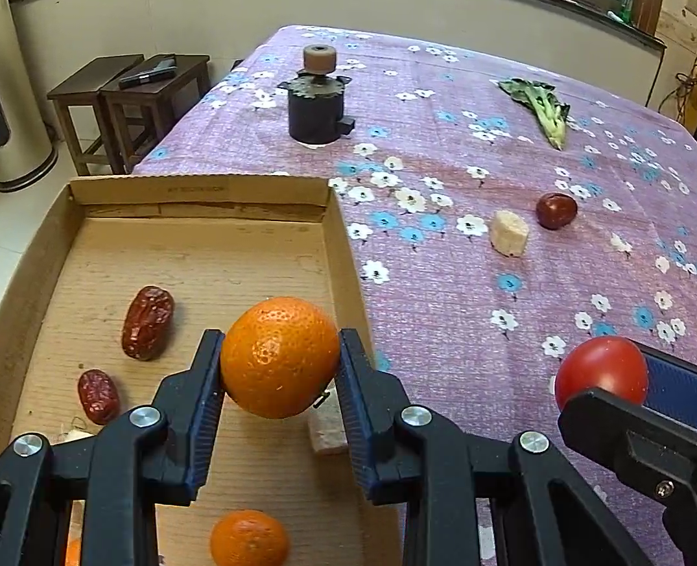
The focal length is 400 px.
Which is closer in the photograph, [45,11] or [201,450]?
[201,450]

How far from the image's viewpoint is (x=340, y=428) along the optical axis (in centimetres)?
18.3

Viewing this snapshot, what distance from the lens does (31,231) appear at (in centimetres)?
122.8

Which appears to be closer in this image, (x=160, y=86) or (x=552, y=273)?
(x=552, y=273)

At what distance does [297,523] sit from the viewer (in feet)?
0.56

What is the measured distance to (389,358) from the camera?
0.24m

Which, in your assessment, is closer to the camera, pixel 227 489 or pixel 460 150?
pixel 227 489

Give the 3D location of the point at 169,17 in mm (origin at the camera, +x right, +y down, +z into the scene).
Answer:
(-638, -992, 1141)

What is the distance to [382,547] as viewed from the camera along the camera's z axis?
0.16 meters

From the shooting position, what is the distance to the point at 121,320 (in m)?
0.22

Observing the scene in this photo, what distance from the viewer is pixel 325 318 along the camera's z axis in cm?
11.4

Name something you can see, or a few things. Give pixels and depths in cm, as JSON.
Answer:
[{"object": "cardboard tray", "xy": [337, 229], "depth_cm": 27.0}]

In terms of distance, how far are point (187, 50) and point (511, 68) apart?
1.22 meters

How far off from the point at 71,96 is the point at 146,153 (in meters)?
0.39

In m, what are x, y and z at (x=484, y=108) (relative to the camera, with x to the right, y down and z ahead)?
(0.191, -0.226, 0.482)

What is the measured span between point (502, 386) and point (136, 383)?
21.7 cm

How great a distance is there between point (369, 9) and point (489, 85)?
2.728 ft

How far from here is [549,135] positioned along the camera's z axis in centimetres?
44.1
